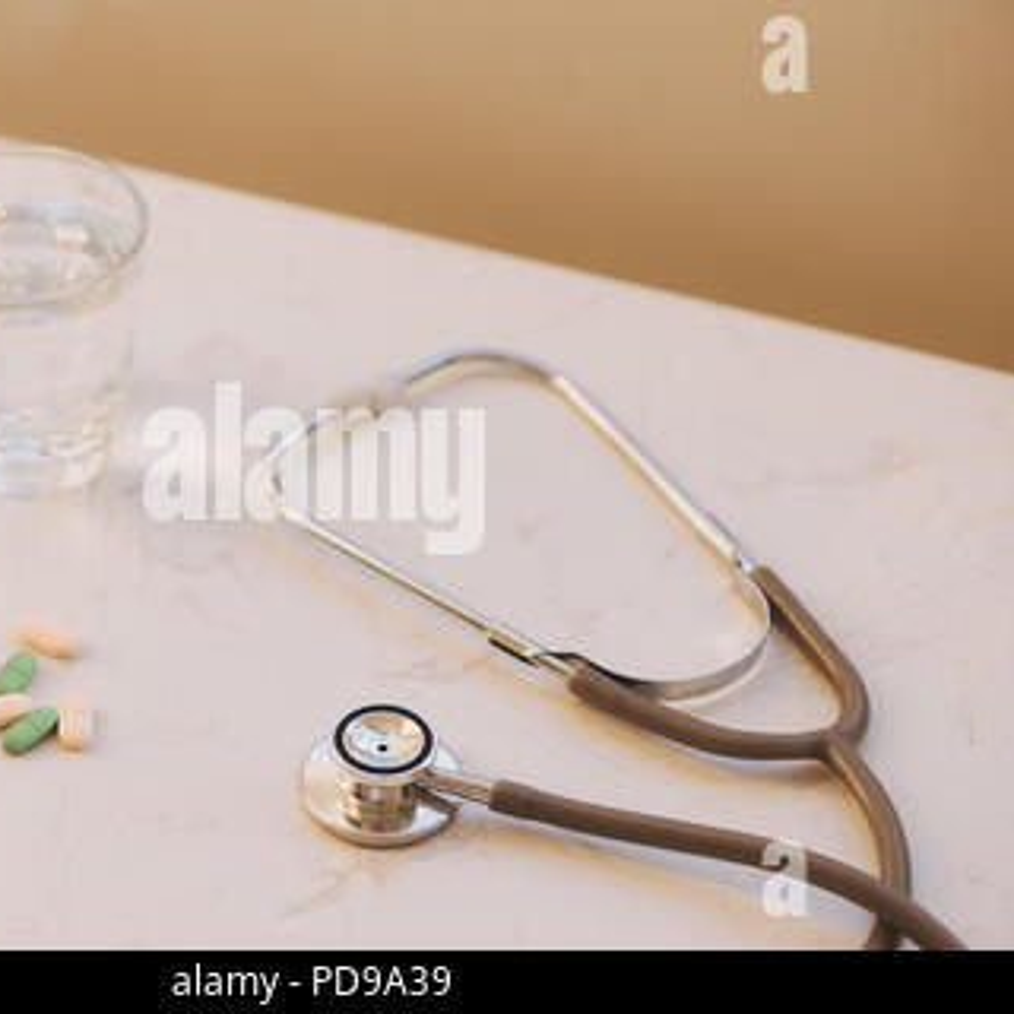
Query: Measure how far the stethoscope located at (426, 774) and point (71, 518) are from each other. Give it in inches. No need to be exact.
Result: 6
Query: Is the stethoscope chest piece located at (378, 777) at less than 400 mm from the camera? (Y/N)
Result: N.
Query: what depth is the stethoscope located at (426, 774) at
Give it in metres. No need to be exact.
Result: 0.73
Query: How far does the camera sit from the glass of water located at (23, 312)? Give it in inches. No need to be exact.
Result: 32
